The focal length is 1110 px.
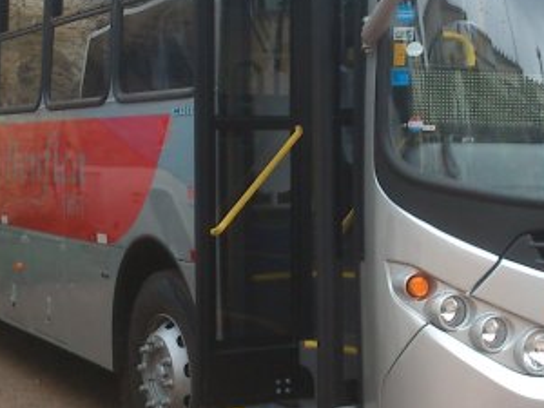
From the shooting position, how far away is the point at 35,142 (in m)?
6.91

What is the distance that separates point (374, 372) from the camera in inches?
151

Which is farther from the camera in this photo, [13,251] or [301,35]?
[13,251]

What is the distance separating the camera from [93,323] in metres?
6.14

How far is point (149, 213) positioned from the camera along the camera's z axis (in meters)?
5.39

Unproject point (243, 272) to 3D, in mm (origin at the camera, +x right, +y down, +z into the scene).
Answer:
(-117, 294, 4842)

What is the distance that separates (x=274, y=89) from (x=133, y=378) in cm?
175

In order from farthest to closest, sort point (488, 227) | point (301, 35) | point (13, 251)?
1. point (13, 251)
2. point (301, 35)
3. point (488, 227)

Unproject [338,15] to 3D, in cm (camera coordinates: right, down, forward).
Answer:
(23, -67, 391)

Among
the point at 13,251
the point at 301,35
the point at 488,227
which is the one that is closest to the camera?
the point at 488,227

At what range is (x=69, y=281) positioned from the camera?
6.46m

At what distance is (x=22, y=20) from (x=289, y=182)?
299cm

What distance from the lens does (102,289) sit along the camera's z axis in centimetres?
599

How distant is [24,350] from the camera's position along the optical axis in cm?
877

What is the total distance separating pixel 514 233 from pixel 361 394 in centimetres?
81

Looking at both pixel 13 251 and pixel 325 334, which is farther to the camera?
pixel 13 251

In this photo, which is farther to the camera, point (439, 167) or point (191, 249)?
point (191, 249)

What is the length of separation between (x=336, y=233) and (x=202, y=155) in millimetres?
924

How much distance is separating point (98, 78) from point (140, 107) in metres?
0.57

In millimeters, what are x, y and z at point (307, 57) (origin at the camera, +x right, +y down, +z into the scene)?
(147, -616, 4645)

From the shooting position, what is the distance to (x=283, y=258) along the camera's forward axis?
4.84 m

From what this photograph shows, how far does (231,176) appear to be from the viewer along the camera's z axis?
476 cm

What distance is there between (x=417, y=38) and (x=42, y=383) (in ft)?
15.7
